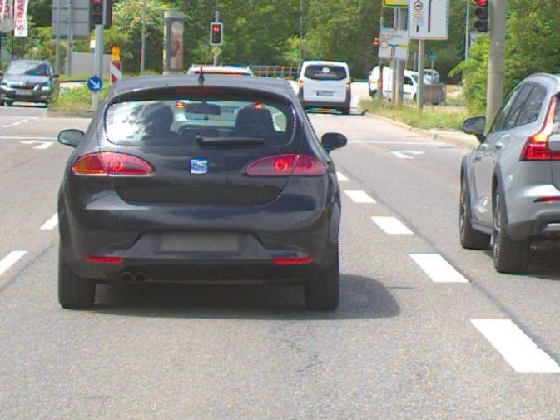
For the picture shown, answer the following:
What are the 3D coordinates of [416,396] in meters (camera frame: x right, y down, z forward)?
(0.64, 0.87, 13.35)

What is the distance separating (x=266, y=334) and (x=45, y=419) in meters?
4.14

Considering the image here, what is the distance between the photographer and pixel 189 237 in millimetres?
16389

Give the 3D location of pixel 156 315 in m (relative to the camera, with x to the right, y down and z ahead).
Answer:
(-0.76, 0.64, 17.40)

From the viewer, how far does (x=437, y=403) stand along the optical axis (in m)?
13.1

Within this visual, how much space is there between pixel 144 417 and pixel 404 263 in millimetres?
10290

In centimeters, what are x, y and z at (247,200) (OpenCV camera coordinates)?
(-19, -5, 1653)

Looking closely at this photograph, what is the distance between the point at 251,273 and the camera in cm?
1646

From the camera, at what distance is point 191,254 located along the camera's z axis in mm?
16509

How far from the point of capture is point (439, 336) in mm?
16481

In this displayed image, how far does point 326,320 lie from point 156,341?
1.73 m

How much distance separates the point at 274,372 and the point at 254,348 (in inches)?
42.8

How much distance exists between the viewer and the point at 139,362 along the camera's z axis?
48.3ft

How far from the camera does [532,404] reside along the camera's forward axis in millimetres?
12998

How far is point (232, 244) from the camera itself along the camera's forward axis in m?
16.5

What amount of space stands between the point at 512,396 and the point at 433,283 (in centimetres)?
685

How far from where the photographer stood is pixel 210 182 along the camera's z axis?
16495 millimetres
